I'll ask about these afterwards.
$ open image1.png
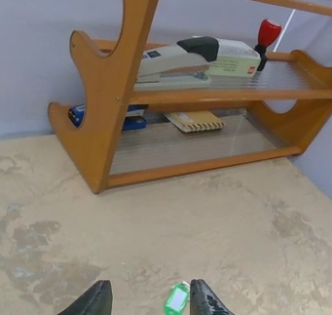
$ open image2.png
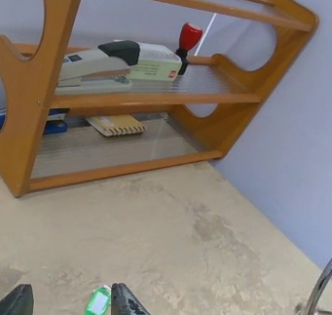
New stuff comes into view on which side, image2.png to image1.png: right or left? left
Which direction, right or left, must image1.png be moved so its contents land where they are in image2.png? left
